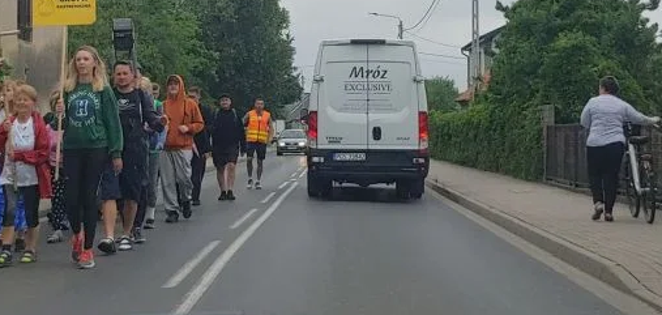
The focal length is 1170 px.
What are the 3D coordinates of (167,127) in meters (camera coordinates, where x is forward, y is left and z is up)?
(14.73, 2.07, 0.38)

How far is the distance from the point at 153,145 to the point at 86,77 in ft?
12.1

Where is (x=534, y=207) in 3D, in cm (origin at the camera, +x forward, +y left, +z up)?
(1686, -287, -69)

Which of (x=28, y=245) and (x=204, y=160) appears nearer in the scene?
(x=28, y=245)

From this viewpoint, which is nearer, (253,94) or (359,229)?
(359,229)

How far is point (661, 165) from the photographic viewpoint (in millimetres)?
16052

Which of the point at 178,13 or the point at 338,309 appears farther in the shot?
the point at 178,13

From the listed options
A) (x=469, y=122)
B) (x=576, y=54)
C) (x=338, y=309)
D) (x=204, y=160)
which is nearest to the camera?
(x=338, y=309)

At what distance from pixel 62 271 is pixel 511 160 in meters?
18.9

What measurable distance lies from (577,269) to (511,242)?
246cm

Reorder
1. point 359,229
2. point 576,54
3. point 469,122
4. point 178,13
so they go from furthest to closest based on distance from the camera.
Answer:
1. point 178,13
2. point 469,122
3. point 576,54
4. point 359,229

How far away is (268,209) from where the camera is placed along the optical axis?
1725 centimetres

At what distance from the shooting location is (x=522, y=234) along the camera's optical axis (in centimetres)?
1359

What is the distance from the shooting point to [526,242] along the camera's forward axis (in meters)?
13.0

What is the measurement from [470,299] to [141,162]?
3.96 m

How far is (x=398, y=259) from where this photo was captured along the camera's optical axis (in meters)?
11.0

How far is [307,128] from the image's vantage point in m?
19.9

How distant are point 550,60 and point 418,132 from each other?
8.23 meters

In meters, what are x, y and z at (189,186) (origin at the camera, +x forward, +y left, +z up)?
(15.53, 1.88, -0.38)

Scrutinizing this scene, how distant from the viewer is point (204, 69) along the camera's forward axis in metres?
61.2

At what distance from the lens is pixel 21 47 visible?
2427cm

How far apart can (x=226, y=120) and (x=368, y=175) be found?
2.52m

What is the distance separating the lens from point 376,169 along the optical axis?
19.2 meters
